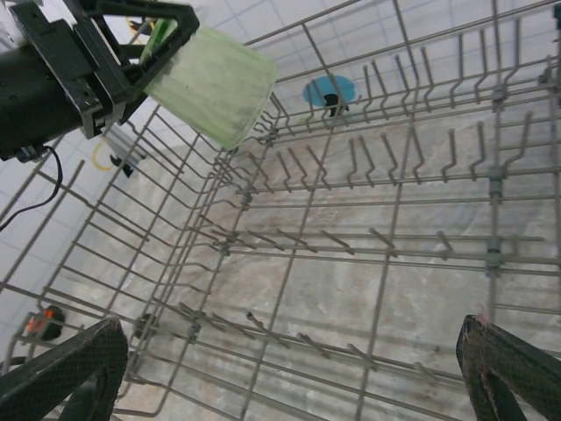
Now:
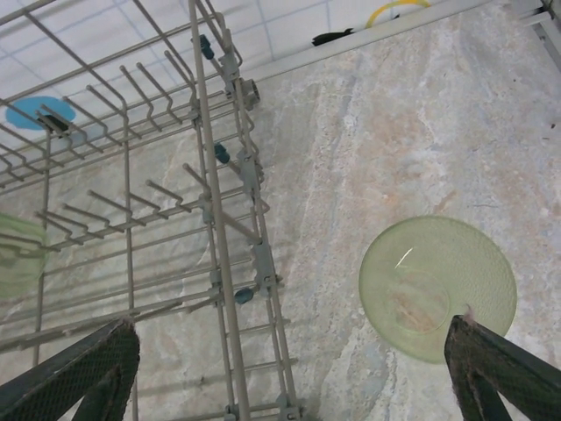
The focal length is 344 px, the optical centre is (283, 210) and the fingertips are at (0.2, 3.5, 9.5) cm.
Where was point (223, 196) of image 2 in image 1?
[518, 173]
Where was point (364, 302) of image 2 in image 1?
out of view
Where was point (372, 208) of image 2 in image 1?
out of view
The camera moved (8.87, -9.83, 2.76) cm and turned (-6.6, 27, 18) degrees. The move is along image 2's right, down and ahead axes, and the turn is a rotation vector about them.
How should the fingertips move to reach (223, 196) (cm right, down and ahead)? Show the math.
In image 1: (518, 173)
Lens distortion: small
With the camera's turn undone = (518, 173) rotated by (6.6, -27, -18) degrees = (308, 103)
Parallax in y = 103 − 196 = -93 px
Pixels from centre = 103 − 210 = -107 px
Depth = (focal length × move down − pixels from centre × move ahead) / parallax = (344 × (-9.83) − (-107) × 2.76) / (-93) = (-3381.52 − (-295.32)) / (-93) = -3086.2 / (-93) = 33.2 cm
Right of the camera = (x − centre x) × depth / focal length = (223 − 283) × 33.2 / 344 = -5.8 cm
Down from the camera = (y − centre y) × depth / focal length = (196 − 210) × 33.2 / 344 = -1.4 cm
From the fingertips = (right, down, depth) − fingertips = (-5.8, -1.4, 33.2) − (0.2, 3.5, 9.5) = (-6.0, -4.9, 23.7) cm
Between the fingers? no
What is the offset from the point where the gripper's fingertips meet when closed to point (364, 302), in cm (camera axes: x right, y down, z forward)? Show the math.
In image 1: out of view, so can't triangulate
Estimated depth ≈ 19.7 cm
Right of the camera = (x − centre x) × depth / focal length = (364 − 283) × 19.7 / 344 = 4.6 cm
Down from the camera = (y − centre y) × depth / focal length = (302 − 210) × 19.7 / 344 = 5.3 cm
From the fingertips = (right, down, depth) − fingertips = (4.6, 5.3, 19.7) − (0.2, 3.5, 9.5) = (4.4, 1.8, 10.2) cm
Between the fingers? no
